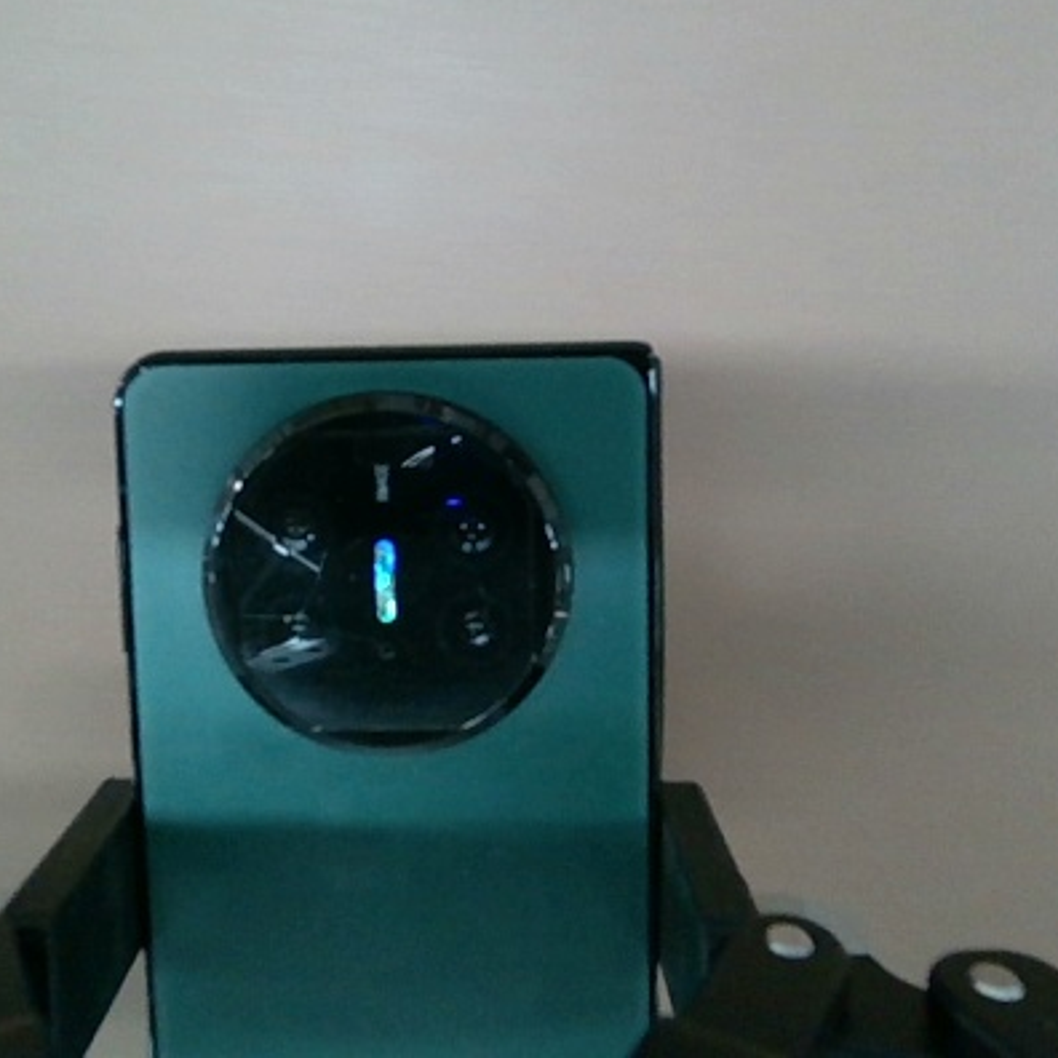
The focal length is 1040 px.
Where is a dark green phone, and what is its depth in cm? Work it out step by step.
Position in the image: (388, 551)
Opposite edges: (133, 708), (654, 700)
Apparent size = sqrt((654 - 133)**2 + (708 - 700)**2) = 521 px
Real size ~ 6.6 cm
Depth = focal length * real size / apparent size = 1040 * 6.6 / 521 = 13.2 cm
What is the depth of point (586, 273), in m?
0.23
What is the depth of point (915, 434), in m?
0.23
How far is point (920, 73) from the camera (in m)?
0.22
